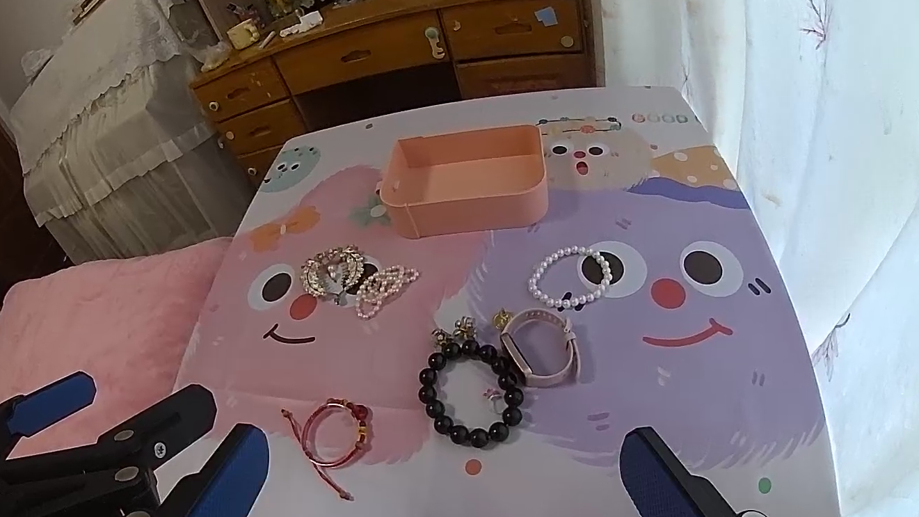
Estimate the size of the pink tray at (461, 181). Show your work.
Real size ≈ 19.1 cm
Edges: (380, 190), (546, 173)
Size in the image = sqrt((546 - 380)^2 + (190 - 173)^2) = 167 px
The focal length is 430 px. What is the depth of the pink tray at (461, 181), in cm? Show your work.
Depth = focal length * real size / size in the image = 430 * 19.1 / 167 = 49.2 cm
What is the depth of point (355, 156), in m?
0.599
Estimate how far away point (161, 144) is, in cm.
116.2
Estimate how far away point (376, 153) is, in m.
0.590
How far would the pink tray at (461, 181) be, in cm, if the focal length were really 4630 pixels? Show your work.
Depth = focal length * real size / size in the image = 4630 * 19.1 / 167 = 529.5 cm
